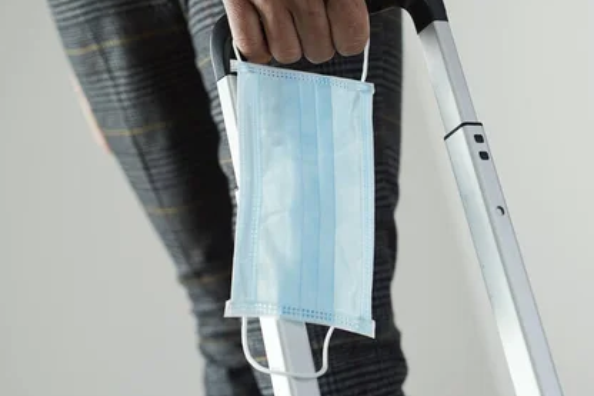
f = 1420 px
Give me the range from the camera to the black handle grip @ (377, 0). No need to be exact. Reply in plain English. Measured from the camera, the black handle grip @ (377, 0) is 1.00 metres away.
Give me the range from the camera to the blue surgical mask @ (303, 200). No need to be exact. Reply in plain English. Measured from the camera, the blue surgical mask @ (303, 200) is 1.00 metres away.
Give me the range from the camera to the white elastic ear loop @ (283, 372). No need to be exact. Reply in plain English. Measured from the camera, the white elastic ear loop @ (283, 372) is 0.95 metres away.
